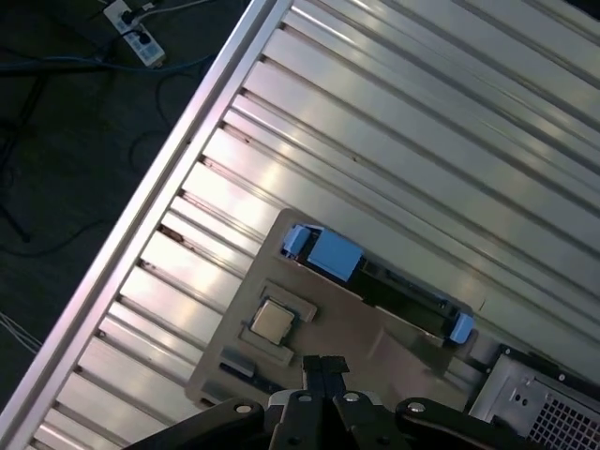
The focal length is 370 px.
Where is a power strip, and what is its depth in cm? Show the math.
Position in the image: (151, 52)
Opposite edges: (126, 41), (144, 27)
Apparent size = √((144 - 126)² + (41 - 27)²) = 23 px
Physical size ≈ 7.3 cm
Distance = focal length · physical size / apparent size = 370 · 7.3 / 23 = 117.4 cm
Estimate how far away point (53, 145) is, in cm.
119.3
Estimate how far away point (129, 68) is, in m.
1.21
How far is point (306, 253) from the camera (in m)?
0.21
